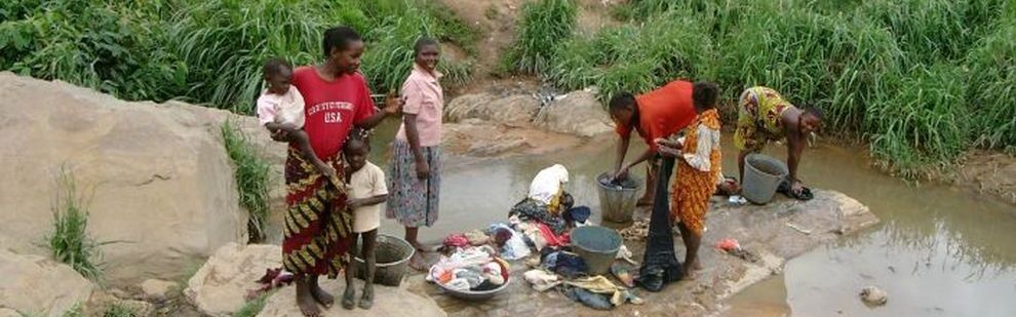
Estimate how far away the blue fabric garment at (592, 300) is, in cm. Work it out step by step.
Edge pixels: (565, 292), (613, 305)
Actual size: about 24.9 cm
Size in the image = sqrt((613 - 565)^2 + (305 - 292)^2) = 50 px
Focal length: about 960 px
Depth = focal length * actual size / size in the image = 960 * 24.9 / 50 = 478.1 cm
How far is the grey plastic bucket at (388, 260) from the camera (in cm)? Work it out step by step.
Edge pixels: (354, 256), (412, 256)
Actual size: about 26.9 cm
Size in the image = 412 - 354 = 58 px
Depth = focal length * actual size / size in the image = 960 * 26.9 / 58 = 445.2 cm
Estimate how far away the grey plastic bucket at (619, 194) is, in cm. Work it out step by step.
Edge pixels: (610, 173), (610, 222)
Actual size: about 29.8 cm
Size in the image = 222 - 173 = 49 px
Depth = focal length * actual size / size in the image = 960 * 29.8 / 49 = 583.8 cm
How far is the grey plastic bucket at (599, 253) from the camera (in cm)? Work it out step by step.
Edge pixels: (570, 242), (622, 242)
Actual size: about 27.2 cm
Size in the image = 622 - 570 = 52 px
Depth = focal length * actual size / size in the image = 960 * 27.2 / 52 = 502.2 cm
